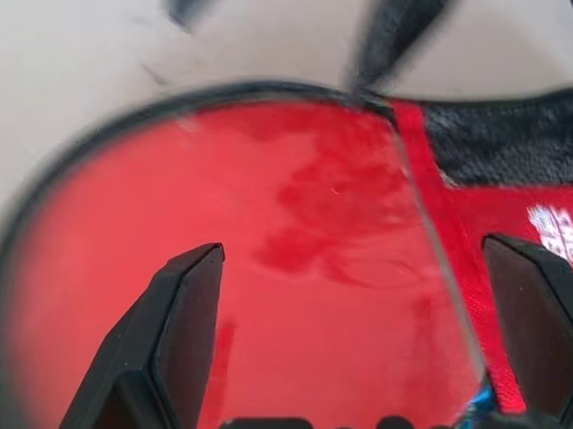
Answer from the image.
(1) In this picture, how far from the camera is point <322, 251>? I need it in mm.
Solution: around 181 mm
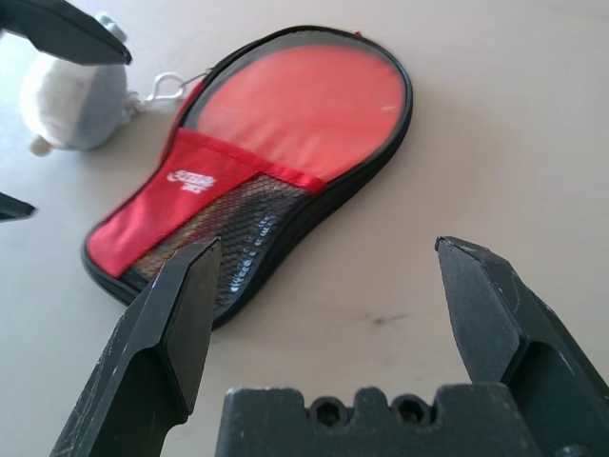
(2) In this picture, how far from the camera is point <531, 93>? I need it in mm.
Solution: around 308 mm
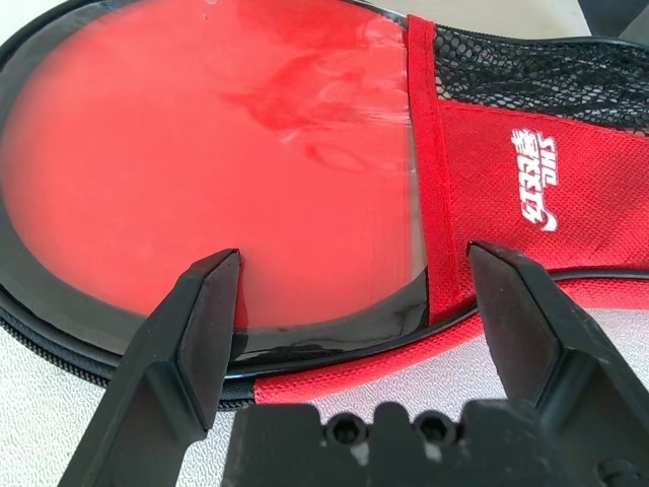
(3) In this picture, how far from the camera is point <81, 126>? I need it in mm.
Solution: around 143 mm
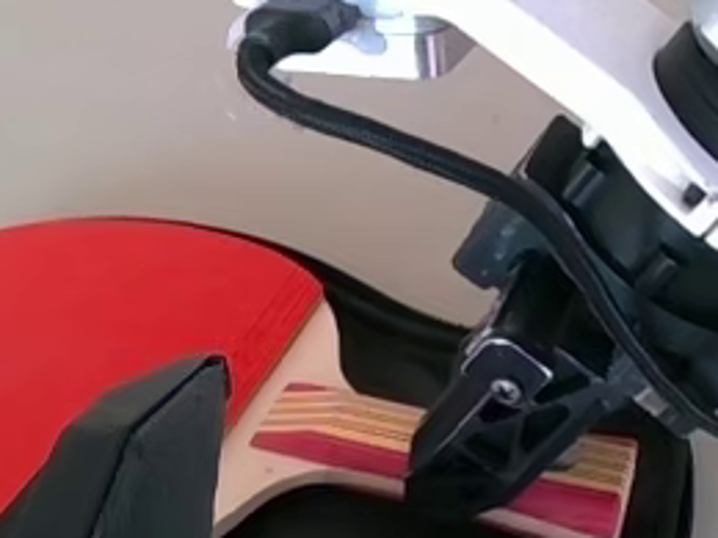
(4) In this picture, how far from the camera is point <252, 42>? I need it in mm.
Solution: around 203 mm
